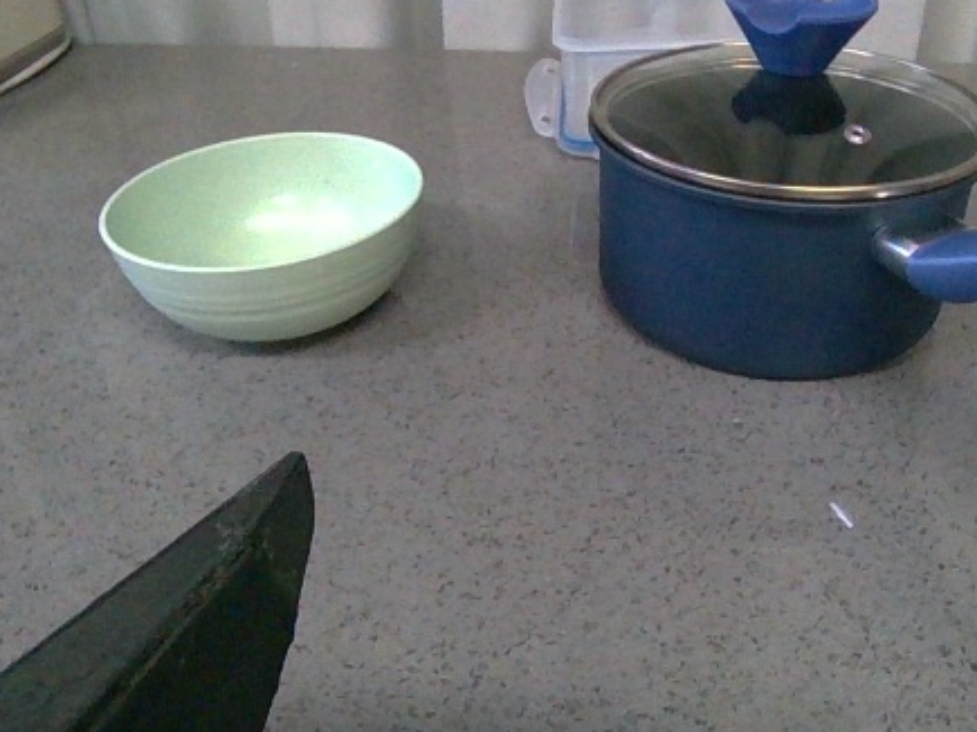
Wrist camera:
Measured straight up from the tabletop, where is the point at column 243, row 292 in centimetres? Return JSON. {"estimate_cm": 4.5}
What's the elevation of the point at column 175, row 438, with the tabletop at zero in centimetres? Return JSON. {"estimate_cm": 0.0}
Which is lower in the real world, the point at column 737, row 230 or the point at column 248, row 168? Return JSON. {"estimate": "point at column 248, row 168"}
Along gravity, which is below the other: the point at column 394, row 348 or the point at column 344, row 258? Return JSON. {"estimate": "point at column 394, row 348"}
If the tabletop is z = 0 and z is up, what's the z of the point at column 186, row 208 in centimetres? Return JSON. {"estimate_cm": 3.8}
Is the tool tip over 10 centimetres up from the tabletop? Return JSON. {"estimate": true}
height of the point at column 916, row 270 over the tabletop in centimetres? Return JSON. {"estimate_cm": 6.8}
